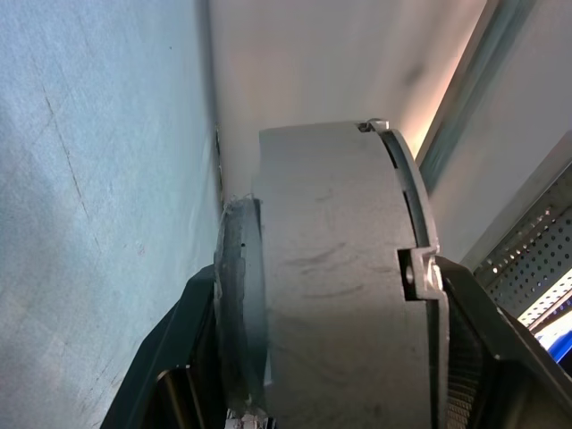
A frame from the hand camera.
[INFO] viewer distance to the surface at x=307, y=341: 6.6 cm
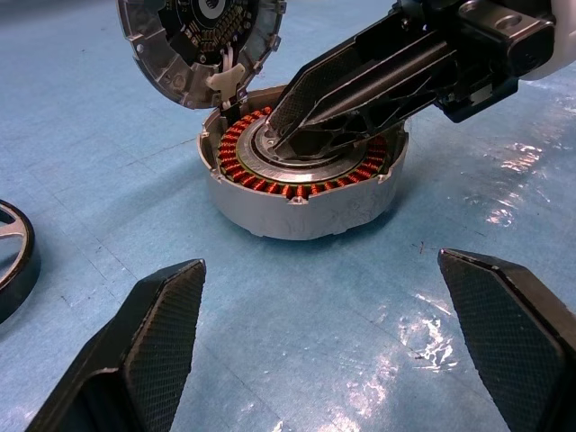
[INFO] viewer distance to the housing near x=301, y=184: 14.4 cm
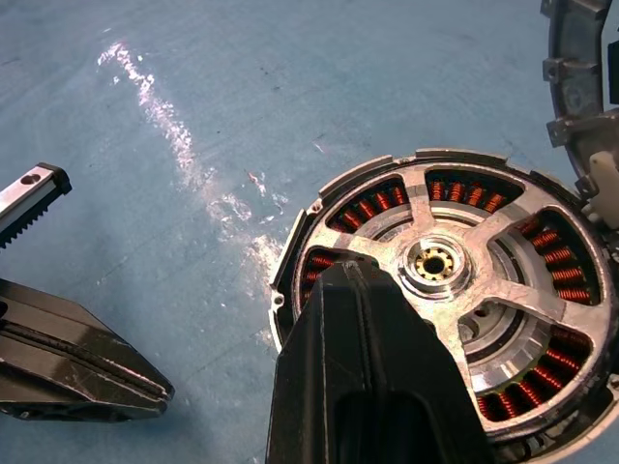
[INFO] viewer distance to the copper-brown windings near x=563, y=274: 10.7 cm
